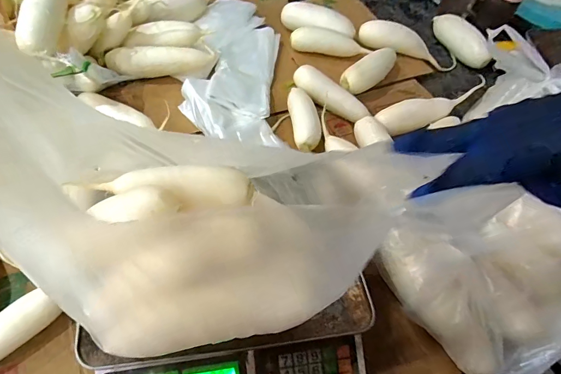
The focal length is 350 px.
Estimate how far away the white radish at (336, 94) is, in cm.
69.3
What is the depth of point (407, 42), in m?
0.79
